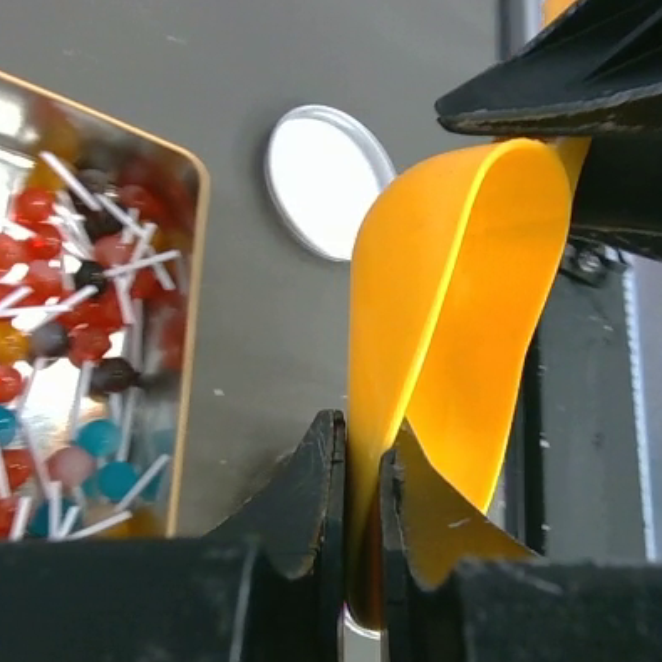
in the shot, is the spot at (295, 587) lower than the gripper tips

yes

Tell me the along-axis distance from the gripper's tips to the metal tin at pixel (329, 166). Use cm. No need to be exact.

22 centimeters

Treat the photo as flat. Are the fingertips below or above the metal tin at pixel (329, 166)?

below

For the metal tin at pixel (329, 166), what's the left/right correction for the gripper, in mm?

left by 19 millimeters

